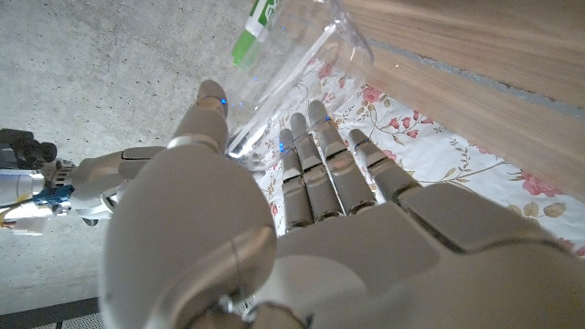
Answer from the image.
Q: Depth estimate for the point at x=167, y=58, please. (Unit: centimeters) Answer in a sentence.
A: The range from the camera to the point at x=167, y=58 is 65.2cm.
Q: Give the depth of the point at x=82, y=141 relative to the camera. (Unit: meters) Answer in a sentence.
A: The point at x=82, y=141 is at a depth of 0.672m.
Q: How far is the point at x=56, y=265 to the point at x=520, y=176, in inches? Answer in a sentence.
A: The straight-line distance between the point at x=56, y=265 and the point at x=520, y=176 is 61.3in.
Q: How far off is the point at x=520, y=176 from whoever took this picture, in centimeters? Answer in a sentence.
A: In this image, the depth of the point at x=520, y=176 is roughly 35.2cm.
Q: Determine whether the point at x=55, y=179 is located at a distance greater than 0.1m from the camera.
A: yes
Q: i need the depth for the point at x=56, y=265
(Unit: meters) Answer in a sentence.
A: In camera coordinates, the point at x=56, y=265 has a depth of 0.887m.
